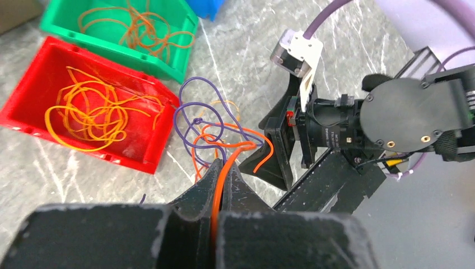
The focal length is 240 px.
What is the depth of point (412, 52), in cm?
58.8
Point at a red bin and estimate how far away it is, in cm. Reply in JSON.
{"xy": [101, 152], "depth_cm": 29.1}
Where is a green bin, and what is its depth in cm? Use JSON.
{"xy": [128, 56], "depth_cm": 31.8}
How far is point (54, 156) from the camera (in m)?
0.342
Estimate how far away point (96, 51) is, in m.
0.323
